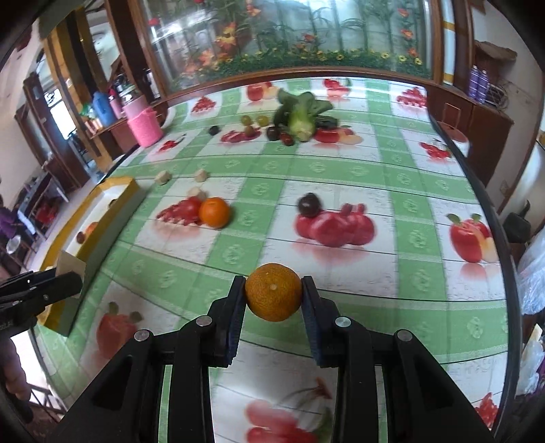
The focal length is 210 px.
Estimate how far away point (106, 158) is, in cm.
163.7
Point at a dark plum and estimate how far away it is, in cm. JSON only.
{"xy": [309, 204], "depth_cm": 21.6}
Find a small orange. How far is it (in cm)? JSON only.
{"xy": [273, 292], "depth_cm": 10.0}
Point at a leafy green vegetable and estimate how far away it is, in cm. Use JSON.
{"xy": [300, 114], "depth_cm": 31.8}
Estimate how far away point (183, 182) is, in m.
0.317
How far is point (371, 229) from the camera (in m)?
0.202
